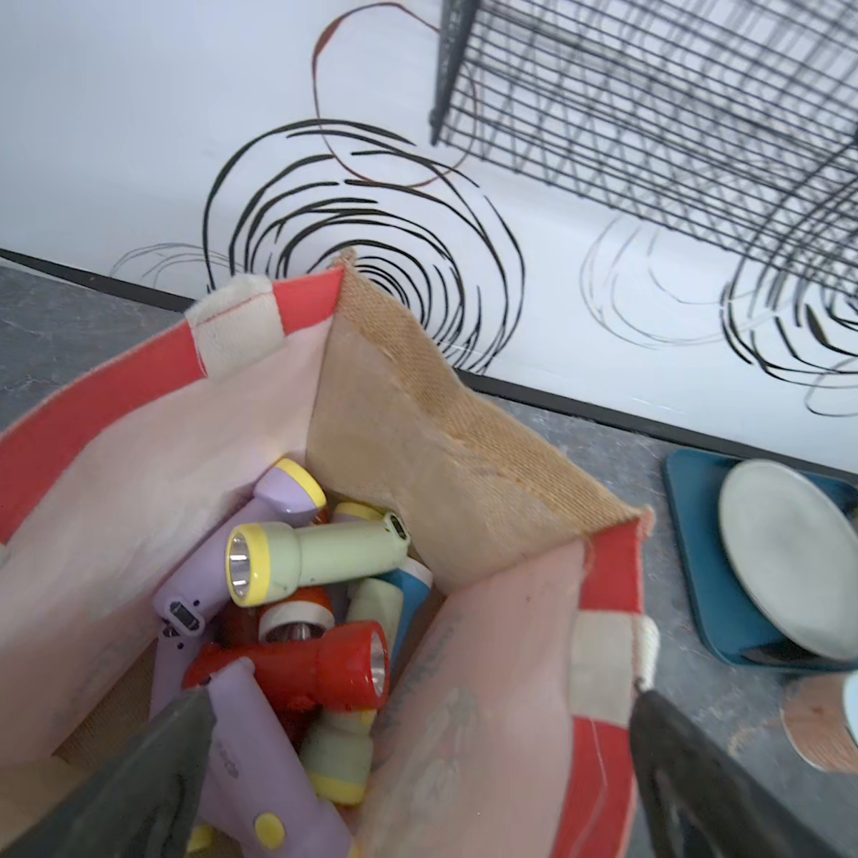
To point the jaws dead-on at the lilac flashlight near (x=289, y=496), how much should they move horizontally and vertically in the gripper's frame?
90mm to the left and 96mm down
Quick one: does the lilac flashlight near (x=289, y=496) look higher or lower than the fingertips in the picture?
higher
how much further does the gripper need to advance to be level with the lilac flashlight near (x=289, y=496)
~214mm
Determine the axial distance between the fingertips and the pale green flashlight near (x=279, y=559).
~158mm
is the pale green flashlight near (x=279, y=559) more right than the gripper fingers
nope
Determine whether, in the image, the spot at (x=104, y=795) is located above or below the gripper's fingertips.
below
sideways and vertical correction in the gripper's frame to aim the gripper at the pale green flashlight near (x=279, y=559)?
82mm to the left and 100mm down
